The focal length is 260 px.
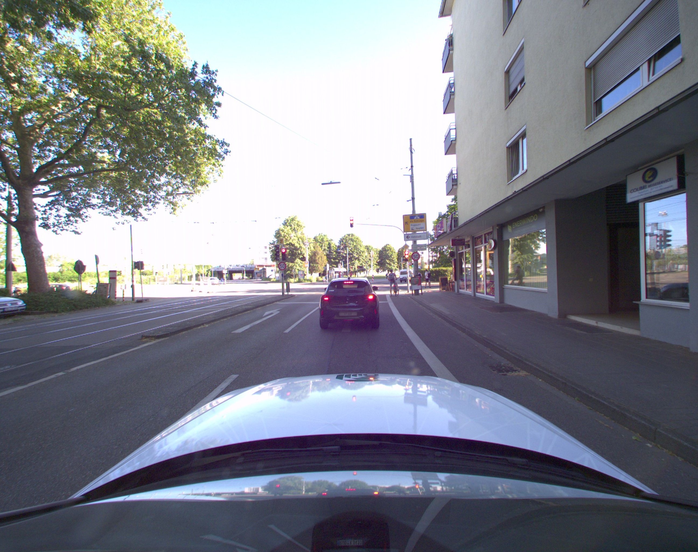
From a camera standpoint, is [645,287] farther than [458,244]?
No

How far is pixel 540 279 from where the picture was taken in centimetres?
899

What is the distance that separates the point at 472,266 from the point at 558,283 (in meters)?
6.72

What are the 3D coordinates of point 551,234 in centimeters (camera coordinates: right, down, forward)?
(543, -109, 718)

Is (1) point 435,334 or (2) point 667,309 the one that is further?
(1) point 435,334

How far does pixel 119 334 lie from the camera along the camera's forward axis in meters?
7.05

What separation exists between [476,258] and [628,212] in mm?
6643

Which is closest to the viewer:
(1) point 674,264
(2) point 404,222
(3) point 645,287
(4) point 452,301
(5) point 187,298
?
(1) point 674,264

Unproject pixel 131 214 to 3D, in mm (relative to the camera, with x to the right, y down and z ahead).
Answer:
(-18506, -4894, 21695)

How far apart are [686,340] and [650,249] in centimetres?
164

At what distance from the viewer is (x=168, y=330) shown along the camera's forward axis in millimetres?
6829

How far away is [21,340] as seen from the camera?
666 centimetres

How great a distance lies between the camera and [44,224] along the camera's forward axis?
17283 mm

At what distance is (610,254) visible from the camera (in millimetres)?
7120

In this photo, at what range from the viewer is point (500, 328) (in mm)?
6263

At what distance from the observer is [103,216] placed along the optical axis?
75.0ft

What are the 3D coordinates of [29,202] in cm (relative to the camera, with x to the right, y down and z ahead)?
(-1809, -397, 1455)

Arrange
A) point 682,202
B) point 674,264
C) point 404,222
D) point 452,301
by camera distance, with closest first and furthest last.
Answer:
point 682,202, point 674,264, point 452,301, point 404,222

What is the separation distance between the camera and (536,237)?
9.14 m

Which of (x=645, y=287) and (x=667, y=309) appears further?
(x=645, y=287)

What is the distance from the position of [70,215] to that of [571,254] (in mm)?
28417

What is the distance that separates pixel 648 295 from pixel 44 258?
25099 mm

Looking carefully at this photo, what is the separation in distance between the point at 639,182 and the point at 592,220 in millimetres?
2472
